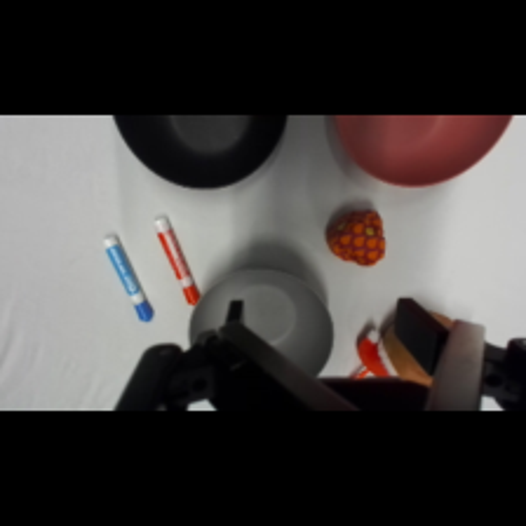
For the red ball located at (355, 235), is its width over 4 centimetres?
yes

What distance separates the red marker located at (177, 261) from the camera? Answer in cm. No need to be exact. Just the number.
36

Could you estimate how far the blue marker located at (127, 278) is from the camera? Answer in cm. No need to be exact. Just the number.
37

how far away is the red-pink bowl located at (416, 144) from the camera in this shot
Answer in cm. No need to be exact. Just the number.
33

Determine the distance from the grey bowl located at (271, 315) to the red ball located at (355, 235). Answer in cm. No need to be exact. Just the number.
16

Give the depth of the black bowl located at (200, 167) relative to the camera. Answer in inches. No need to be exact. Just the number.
13

